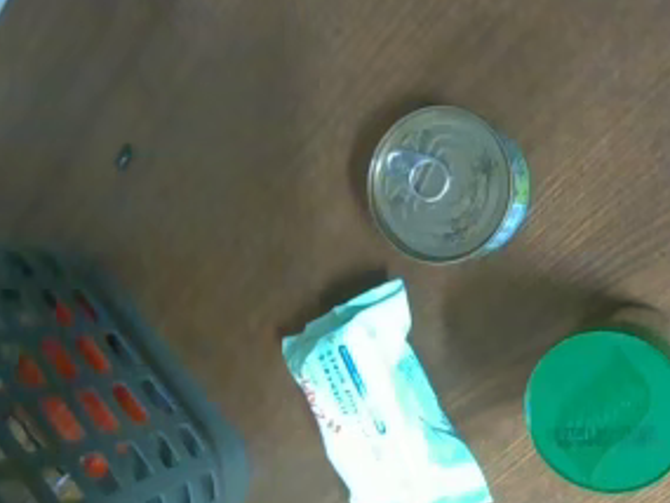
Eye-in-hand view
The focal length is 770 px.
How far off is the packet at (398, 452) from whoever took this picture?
38.3 cm

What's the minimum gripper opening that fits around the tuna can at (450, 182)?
7.8 cm

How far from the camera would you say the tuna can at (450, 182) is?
36.7 cm

